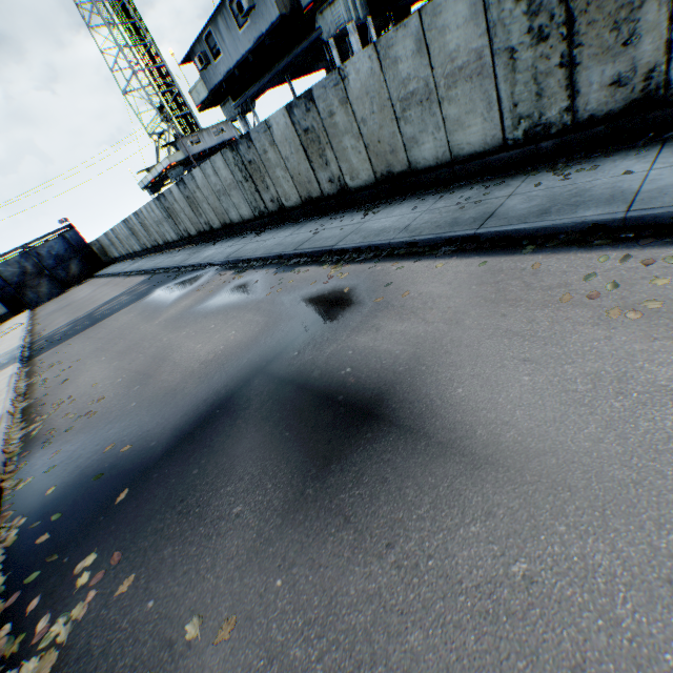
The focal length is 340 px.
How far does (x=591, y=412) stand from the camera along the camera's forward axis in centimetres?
256

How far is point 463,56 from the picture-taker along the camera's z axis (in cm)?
668

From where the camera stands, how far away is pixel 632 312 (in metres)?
3.16

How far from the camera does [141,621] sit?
269 cm

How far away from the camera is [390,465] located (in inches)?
114

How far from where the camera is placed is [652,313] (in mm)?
3064

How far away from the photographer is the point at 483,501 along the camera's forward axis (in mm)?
2369

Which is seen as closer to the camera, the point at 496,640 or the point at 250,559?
the point at 496,640

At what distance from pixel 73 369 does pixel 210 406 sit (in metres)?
7.69

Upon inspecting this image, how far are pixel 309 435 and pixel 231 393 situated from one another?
74.5 inches

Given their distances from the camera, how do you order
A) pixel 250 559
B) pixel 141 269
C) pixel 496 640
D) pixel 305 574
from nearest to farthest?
pixel 496 640
pixel 305 574
pixel 250 559
pixel 141 269

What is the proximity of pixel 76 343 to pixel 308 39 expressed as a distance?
15.2 metres

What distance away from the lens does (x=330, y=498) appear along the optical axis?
288 centimetres

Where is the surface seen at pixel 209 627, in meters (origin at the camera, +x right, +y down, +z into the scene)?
(-0.92, 2.11, 2.44)

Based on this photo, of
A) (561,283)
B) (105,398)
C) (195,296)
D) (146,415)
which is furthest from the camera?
(195,296)

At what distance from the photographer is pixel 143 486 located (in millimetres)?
4078

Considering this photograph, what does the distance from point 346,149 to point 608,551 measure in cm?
1045

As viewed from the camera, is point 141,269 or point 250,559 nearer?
point 250,559

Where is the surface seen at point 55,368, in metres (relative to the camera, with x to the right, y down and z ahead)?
(-9.13, 1.04, 10.92)

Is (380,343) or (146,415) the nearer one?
(380,343)

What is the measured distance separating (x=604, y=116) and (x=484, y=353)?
566cm

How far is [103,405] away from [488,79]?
9.99 m

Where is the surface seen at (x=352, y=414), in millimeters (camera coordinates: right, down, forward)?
(174, 838, 3598)
